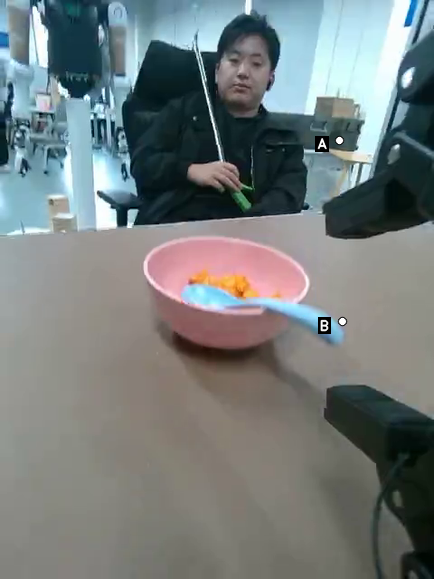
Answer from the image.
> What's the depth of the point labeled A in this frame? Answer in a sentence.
The point labeled A is at a depth of 2778 mm.
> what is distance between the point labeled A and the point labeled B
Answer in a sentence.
Measured in 3D, the distance from the point labeled A to the point labeled B is 2836 mm.
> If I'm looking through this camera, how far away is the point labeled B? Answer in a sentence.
The distance from the camera to the point labeled B comes out to 346 mm.
